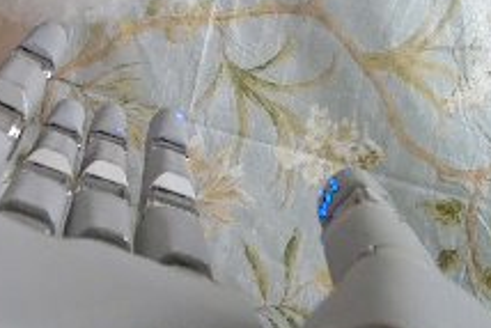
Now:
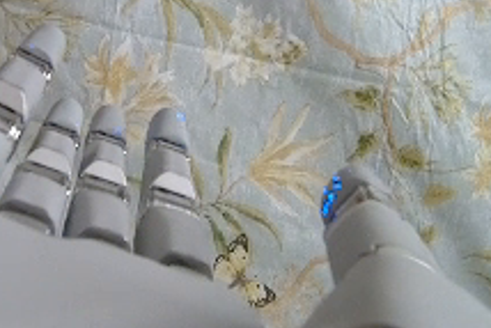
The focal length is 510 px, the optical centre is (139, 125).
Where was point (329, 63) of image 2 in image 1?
[408, 171]
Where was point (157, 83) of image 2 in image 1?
[226, 177]
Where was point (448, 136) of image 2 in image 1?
out of view
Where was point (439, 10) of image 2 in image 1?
out of view
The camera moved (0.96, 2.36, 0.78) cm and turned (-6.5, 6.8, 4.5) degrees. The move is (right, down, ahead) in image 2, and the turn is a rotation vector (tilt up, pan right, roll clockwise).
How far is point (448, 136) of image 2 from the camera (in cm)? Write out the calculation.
In image 1: out of view, so can't triangulate
Depth by eye ~ 55.6 cm
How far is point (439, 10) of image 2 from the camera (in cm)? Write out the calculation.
In image 1: out of view, so can't triangulate
Depth by eye ~ 53.9 cm
